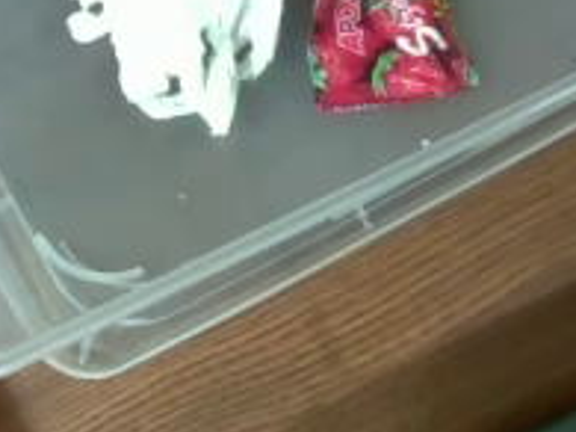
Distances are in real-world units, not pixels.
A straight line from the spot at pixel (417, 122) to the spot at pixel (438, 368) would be 8.3cm long.
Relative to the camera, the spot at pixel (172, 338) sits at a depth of 32.0cm.
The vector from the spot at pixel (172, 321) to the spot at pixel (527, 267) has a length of 12.1cm.
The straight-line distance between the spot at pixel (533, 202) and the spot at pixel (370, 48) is 7.6cm.
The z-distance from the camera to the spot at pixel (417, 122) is 32.9cm.
